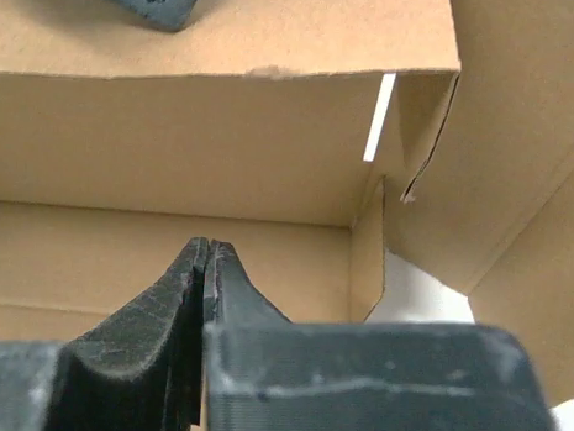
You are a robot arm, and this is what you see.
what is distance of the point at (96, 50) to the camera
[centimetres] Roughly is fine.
I'd say 11 cm.
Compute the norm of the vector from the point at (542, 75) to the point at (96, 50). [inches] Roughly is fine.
Roughly 5 in.
